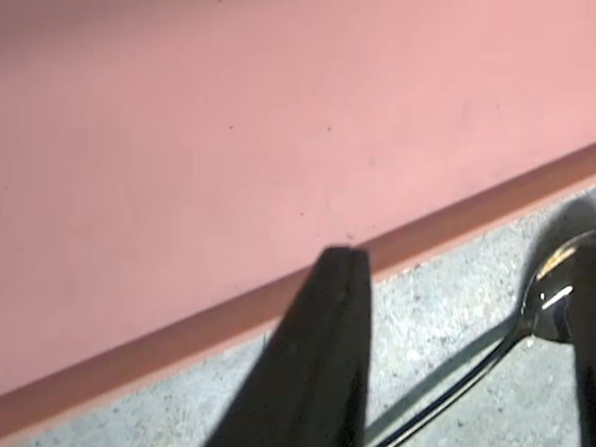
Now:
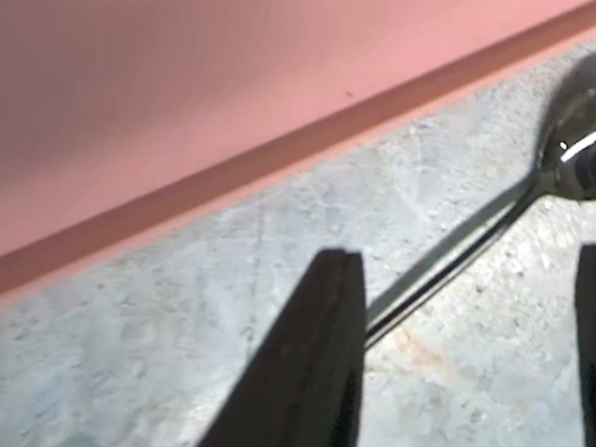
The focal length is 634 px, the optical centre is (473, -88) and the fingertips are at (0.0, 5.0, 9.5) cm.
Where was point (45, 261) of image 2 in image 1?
[72, 393]
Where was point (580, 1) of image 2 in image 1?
[572, 148]
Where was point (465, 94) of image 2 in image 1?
[459, 240]
